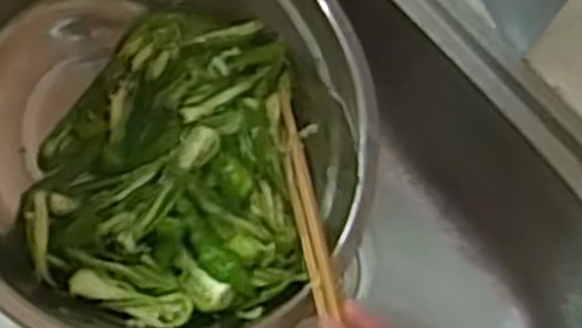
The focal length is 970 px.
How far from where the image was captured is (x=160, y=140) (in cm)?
53.3

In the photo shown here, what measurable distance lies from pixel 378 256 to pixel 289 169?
10.96 inches

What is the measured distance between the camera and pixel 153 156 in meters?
0.53

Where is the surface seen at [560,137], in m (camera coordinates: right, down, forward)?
(0.179, -0.018, 0.653)

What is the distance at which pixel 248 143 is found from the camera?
1.754 ft

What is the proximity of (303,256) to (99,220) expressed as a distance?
0.357 ft

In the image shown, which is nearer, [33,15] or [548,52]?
[33,15]

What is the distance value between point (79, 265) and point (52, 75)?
4.34 inches

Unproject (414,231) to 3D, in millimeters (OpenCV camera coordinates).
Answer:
(100, 54, 793)

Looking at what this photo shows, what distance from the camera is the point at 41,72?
53.0 centimetres

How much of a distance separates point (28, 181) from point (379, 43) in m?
0.34

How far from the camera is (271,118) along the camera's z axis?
0.55 m

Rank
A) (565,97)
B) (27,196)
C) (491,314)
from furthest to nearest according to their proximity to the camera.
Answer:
(491,314) > (565,97) > (27,196)

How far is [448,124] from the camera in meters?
0.77

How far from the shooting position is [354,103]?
0.54m

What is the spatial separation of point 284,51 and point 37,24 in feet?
0.46

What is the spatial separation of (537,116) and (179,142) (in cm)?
26.2

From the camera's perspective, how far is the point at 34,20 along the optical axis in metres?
0.52

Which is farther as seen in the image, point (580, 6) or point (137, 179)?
point (580, 6)

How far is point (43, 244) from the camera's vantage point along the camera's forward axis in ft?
1.64

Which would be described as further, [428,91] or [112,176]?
[428,91]

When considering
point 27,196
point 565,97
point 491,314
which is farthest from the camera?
point 491,314

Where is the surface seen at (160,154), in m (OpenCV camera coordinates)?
(-0.071, -0.005, 0.527)
